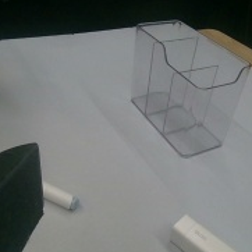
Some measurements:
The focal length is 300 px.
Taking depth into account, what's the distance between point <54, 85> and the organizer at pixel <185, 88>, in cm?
20.5 centimeters
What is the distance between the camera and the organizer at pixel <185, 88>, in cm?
28.9 centimeters
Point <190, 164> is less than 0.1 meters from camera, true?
nope
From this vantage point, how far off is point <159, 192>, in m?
0.285 meters
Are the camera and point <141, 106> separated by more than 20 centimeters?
yep
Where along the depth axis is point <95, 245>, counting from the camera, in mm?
236 millimeters
